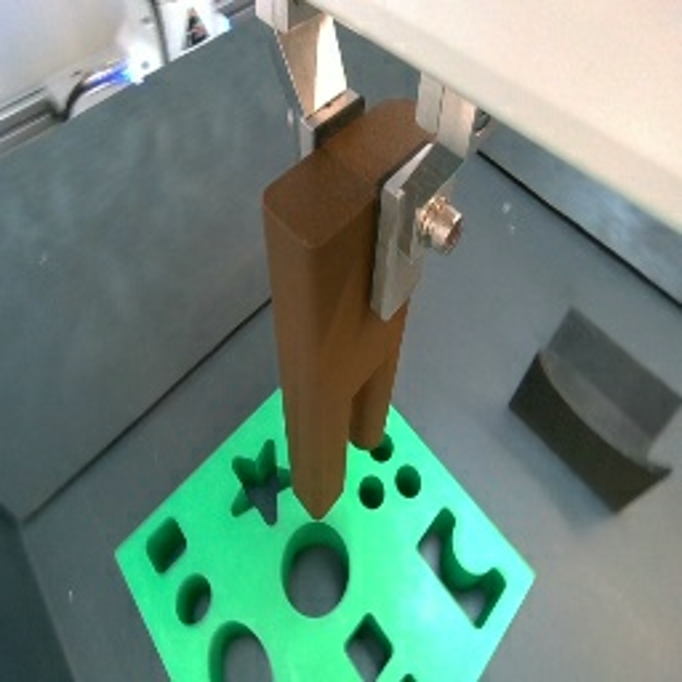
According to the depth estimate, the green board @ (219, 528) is 0.326m from the camera.
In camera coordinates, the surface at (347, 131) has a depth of 0.131m.
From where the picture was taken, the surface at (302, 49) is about 0.117m away.
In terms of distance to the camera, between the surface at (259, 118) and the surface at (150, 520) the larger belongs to the surface at (259, 118).
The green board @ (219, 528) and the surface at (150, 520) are 0.056m apart.
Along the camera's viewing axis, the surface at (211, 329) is 0.446m out.
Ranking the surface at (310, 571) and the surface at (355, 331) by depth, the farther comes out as the surface at (310, 571).
